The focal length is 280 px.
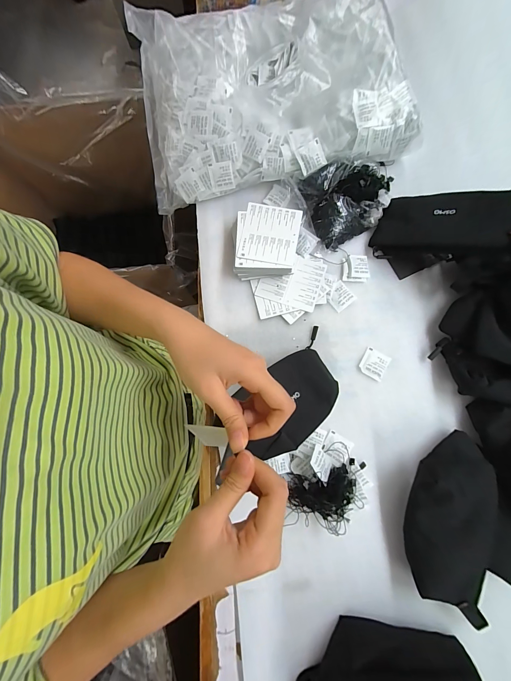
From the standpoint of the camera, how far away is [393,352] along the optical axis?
446 mm

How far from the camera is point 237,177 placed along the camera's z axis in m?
0.475

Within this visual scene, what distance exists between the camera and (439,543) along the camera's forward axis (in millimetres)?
353

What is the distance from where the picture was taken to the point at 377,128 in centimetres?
45.6

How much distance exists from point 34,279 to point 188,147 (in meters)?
0.360

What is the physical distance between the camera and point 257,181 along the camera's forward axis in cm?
48.5

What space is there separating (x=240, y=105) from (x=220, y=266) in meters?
0.263

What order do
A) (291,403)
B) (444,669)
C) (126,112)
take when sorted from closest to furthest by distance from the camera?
(291,403) < (444,669) < (126,112)

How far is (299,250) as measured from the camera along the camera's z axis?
478 millimetres

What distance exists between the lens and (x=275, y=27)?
0.504 meters

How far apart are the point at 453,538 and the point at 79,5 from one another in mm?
2981

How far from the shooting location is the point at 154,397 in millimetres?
312

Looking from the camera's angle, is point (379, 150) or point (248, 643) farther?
point (379, 150)

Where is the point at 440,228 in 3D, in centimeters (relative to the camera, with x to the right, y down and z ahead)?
(27.6, -16.7, 41.4)

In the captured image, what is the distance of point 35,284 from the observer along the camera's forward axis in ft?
0.806

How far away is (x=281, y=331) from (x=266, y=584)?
0.363 meters

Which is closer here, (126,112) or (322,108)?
(322,108)

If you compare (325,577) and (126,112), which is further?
(126,112)

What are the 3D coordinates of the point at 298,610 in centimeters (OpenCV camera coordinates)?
(5.8, 36.8, 37.9)

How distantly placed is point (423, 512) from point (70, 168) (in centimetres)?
123.2

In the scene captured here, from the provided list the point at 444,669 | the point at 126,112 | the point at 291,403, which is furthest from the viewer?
the point at 126,112

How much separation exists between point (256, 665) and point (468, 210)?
2.266ft

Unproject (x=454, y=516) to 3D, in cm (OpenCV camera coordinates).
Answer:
(25.0, 22.1, 34.9)
